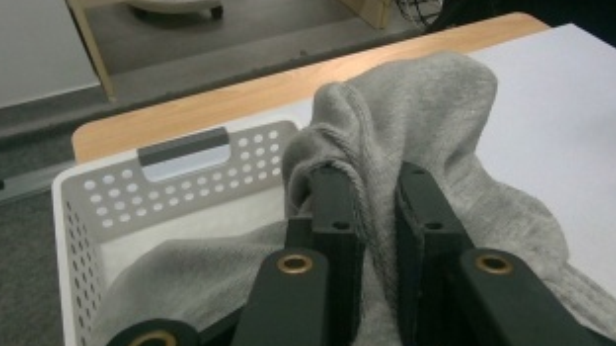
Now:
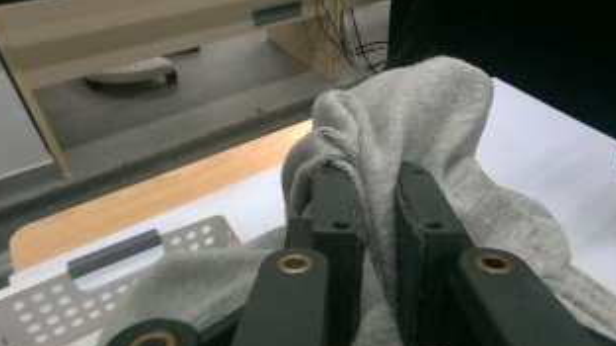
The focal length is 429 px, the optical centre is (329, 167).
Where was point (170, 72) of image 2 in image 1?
[216, 6]
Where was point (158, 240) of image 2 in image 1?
[226, 138]
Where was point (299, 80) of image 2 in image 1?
[346, 25]
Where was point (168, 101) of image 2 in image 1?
[213, 36]
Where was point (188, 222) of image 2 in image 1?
[255, 125]
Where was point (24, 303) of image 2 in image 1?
[95, 183]
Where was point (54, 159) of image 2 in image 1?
[100, 82]
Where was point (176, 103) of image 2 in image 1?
[220, 39]
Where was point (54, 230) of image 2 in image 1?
[114, 130]
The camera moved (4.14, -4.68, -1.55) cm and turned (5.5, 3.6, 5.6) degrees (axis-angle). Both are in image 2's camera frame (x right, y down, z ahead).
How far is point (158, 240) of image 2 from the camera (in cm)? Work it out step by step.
In image 1: (226, 138)
Lens distortion: small
Corrected for the turn = (226, 138) rotated by (-5.5, -3.6, -5.6) degrees = (197, 191)
Parallax in y = 191 − 240 = -49 px
Pixels from centre = 191 − 167 = 24 px
Depth = (focal length × move down − pixels from centre × move ahead) ÷ parallax = (429 × (-4.68) − 24 × (-1.55)) ÷ (-49) = (-2007.72 − (-37.2)) ÷ (-49) = -1970.52 ÷ (-49) = 40.2 cm
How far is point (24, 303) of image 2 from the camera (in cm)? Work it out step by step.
In image 1: (95, 183)
Lens distortion: small
Corrected for the turn = (95, 183) rotated by (-5.5, -3.6, -5.6) degrees = (61, 251)
Parallax in y = 251 − 303 = -52 px
Pixels from centre = 251 − 167 = 84 px
Depth = (focal length × move down − pixels from centre × move ahead) ÷ parallax = (429 × (-4.68) − 84 × (-1.55)) ÷ (-52) = (-2007.72 − (-130.2)) ÷ (-52) = -1877.52 ÷ (-52) = 36.1 cm
